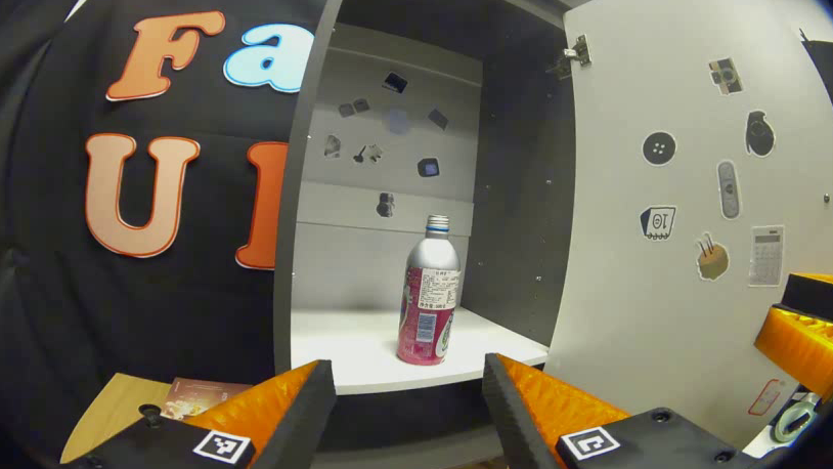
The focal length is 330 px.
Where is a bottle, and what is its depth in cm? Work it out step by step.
Pixel: (431, 288)
Edge pixels: (403, 286), (457, 293)
Size in pixels = √((457 − 403)² + (293 − 286)²) = 54 px
True size ≈ 6.2 cm
Depth = focal length × true size / size in pixels = 330 × 6.2 / 54 = 37.9 cm
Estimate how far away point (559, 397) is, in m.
0.098
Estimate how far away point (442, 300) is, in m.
0.356
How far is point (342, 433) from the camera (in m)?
0.405
